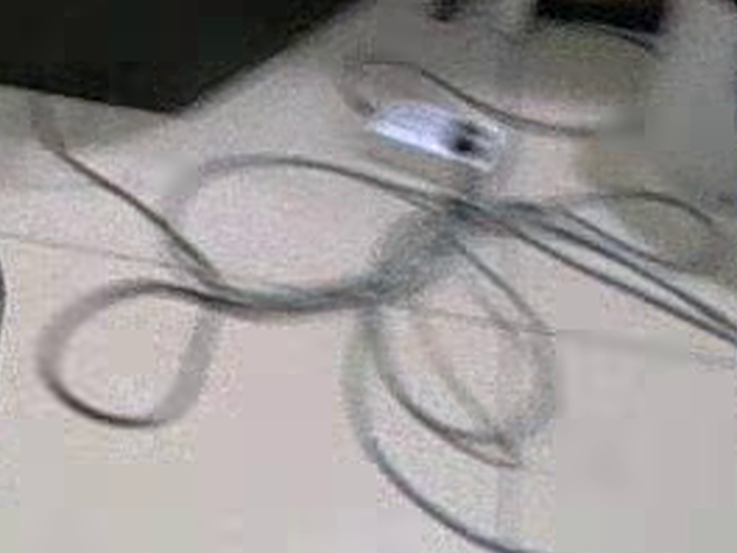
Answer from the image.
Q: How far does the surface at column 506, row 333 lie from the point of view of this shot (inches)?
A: I'd say 43.7 in.
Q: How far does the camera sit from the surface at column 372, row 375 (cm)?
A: Roughly 105.5 cm.
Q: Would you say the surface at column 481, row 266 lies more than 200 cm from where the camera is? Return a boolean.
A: False
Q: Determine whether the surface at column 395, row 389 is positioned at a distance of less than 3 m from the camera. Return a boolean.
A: True
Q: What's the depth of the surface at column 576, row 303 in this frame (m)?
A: About 1.152 m from the camera.
